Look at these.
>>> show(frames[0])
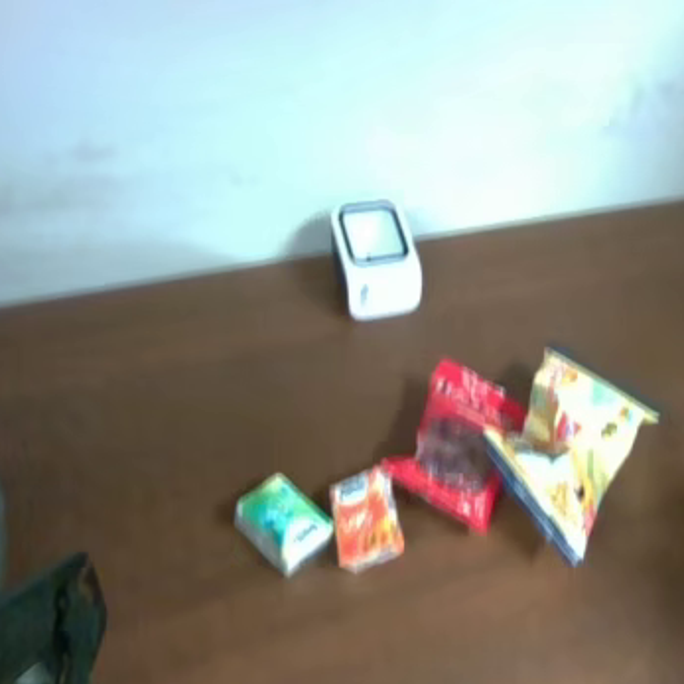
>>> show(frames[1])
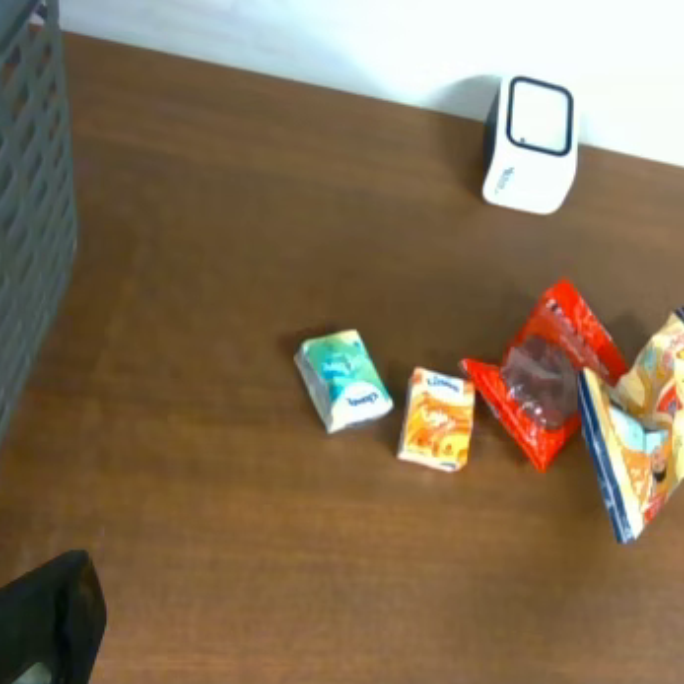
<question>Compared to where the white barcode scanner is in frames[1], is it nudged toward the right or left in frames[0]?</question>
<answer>Left.</answer>
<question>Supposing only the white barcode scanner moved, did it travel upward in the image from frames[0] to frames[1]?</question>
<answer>Yes.</answer>
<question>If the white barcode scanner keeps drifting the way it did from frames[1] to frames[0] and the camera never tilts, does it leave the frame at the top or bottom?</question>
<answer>Bottom.</answer>
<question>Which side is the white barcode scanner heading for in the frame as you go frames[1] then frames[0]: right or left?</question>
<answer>Left.</answer>
